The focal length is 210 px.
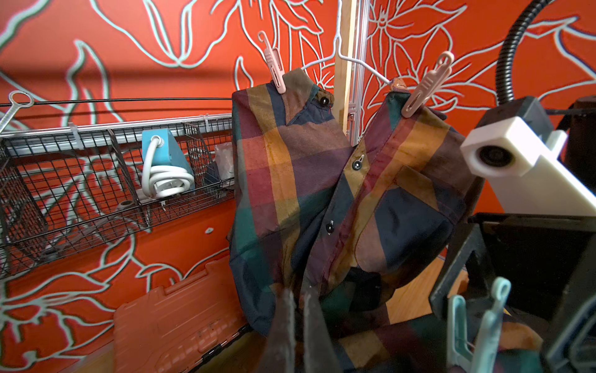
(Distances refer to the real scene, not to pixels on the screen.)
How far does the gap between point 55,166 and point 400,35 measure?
2.814 ft

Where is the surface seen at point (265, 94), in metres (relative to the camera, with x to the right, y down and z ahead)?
(-0.056, -0.127, 0.329)

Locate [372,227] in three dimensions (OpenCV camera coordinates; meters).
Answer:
(0.084, 0.052, 0.249)

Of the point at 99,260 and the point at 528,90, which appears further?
the point at 528,90

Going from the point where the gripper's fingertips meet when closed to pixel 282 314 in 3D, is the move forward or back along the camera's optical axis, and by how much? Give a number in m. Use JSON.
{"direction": "back", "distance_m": 0.018}

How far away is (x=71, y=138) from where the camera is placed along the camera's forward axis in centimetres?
31.3

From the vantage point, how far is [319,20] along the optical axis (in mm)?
601

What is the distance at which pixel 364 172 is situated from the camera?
27.3cm

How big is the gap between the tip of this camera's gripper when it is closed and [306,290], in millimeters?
251

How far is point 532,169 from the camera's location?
0.462 ft

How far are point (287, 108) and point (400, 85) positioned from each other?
0.154 meters

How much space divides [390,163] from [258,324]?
0.300 m

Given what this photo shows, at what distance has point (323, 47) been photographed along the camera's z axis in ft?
2.091

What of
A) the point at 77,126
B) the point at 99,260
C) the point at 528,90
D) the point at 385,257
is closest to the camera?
the point at 385,257

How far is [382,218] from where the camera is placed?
0.248m

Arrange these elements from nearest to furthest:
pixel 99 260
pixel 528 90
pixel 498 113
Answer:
pixel 498 113, pixel 99 260, pixel 528 90

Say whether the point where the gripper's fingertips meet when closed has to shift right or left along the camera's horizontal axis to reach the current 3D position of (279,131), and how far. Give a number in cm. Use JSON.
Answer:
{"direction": "left", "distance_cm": 3.2}

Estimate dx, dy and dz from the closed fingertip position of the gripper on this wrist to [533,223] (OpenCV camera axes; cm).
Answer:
(16.6, -2.1, 5.5)

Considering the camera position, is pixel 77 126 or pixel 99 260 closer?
pixel 77 126

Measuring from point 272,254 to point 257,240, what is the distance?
0.071 metres

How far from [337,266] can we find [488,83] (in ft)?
1.954

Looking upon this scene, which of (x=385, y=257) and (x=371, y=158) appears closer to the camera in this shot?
(x=385, y=257)

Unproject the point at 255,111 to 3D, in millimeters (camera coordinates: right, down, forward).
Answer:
(-70, -99, 319)

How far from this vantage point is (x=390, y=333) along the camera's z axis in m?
0.215

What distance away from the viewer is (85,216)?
370 millimetres

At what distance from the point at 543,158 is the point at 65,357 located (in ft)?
2.424

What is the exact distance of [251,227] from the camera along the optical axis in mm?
304
